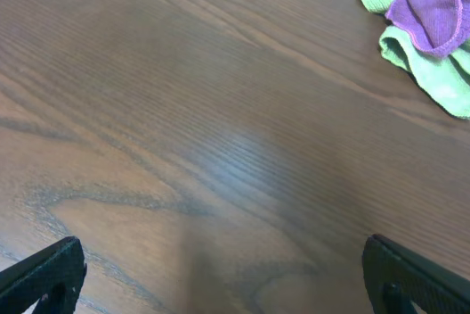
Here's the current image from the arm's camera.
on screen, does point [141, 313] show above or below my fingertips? below
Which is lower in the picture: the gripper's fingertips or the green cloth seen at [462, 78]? the gripper's fingertips
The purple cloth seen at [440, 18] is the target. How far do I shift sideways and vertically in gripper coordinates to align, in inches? 8.9 in right, 2.9 in up
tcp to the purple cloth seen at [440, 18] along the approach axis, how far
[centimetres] 25.4 cm
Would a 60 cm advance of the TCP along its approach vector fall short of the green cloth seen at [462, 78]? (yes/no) no
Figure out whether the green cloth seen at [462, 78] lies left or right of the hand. right
